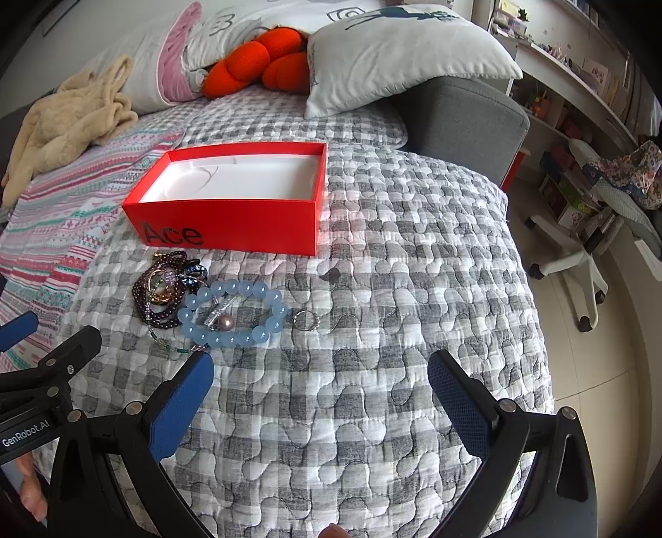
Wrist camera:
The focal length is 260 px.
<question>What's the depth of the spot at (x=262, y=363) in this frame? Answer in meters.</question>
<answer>0.160 m</answer>
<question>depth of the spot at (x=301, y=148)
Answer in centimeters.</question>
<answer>21.9 cm</answer>
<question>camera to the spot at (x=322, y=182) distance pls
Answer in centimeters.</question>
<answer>19.7 cm</answer>
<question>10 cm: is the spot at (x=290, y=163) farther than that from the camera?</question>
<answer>Yes</answer>
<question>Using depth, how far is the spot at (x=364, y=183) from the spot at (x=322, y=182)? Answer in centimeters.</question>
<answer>9.2 cm</answer>
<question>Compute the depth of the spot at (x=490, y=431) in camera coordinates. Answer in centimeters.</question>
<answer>5.4 cm</answer>
